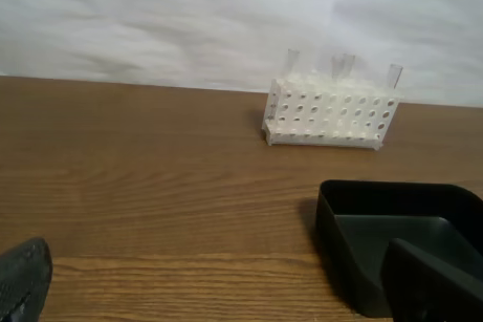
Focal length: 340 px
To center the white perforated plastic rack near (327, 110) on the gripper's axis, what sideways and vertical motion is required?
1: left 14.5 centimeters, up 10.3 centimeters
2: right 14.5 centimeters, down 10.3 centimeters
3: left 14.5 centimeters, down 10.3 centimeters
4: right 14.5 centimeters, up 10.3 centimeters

2

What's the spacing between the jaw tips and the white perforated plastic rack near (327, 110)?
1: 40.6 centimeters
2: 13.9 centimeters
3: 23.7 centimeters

1

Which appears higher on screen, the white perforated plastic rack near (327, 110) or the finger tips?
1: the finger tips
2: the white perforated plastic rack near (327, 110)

2

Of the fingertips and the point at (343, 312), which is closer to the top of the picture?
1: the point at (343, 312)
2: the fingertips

2

